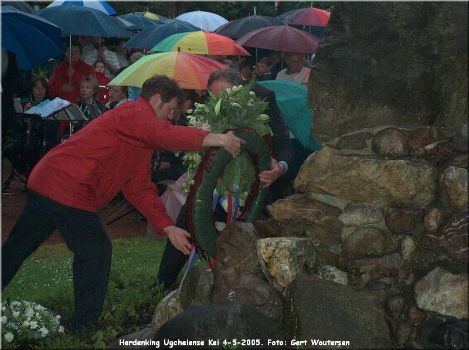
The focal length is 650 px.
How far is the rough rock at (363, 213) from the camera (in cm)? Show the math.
Opposite edges: (339, 216), (383, 216)
Actual size ~ 31.2 cm
Apparent size = 383 - 339 = 44 px
Depth = focal length * actual size / apparent size = 650 * 31.2 / 44 = 460.9 cm
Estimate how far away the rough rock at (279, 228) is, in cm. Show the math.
Opposite edges: (257, 233), (303, 232)
Actual size ~ 34.5 cm
Apparent size = sqrt((303 - 257)**2 + (233 - 232)**2) = 46 px
Depth = focal length * actual size / apparent size = 650 * 34.5 / 46 = 487.5 cm
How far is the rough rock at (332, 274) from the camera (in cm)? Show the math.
Opposite edges: (317, 271), (348, 279)
Actual size ~ 22.1 cm
Apparent size = sqrt((348 - 317)**2 + (279 - 271)**2) = 32 px
Depth = focal length * actual size / apparent size = 650 * 22.1 / 32 = 448.9 cm
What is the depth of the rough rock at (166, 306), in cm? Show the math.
Opposite edges: (179, 290), (152, 326)
Actual size ~ 34.8 cm
Apparent size = sqrt((179 - 152)**2 + (326 - 290)**2) = 45 px
Depth = focal length * actual size / apparent size = 650 * 34.8 / 45 = 502.7 cm
